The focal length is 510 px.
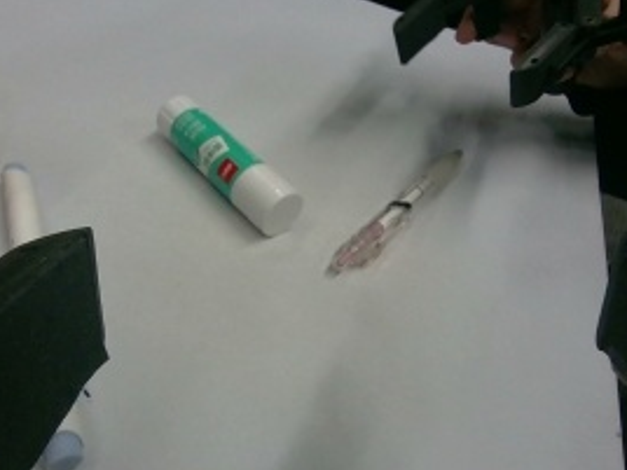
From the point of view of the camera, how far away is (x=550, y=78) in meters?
0.249

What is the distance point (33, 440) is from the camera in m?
0.069

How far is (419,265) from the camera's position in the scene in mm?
257

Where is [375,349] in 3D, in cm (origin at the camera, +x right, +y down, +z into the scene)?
(2.6, 4.8, 21.3)

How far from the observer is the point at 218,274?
223mm

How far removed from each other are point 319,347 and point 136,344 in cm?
7.1

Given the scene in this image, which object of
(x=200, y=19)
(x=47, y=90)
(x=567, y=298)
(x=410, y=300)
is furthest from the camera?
(x=200, y=19)

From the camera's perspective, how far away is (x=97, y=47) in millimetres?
346

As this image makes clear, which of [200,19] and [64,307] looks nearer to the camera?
[64,307]

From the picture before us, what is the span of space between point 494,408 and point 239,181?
14.8cm

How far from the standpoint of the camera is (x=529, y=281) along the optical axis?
266mm

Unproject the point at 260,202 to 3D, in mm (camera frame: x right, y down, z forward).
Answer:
(-24, -15, 235)

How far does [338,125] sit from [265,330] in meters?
0.177

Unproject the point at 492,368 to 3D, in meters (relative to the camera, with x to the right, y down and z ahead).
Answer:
(0.076, 0.057, 0.219)

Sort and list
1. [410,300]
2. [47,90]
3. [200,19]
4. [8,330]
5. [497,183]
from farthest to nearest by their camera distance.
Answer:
[200,19] > [497,183] > [47,90] > [410,300] > [8,330]

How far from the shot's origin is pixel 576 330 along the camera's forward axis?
247 mm

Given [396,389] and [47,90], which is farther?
[47,90]

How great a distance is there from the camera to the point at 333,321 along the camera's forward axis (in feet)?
0.718

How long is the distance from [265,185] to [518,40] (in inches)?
8.01

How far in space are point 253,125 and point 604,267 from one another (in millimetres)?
222

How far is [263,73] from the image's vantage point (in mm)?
370

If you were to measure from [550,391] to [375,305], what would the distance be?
8.2cm
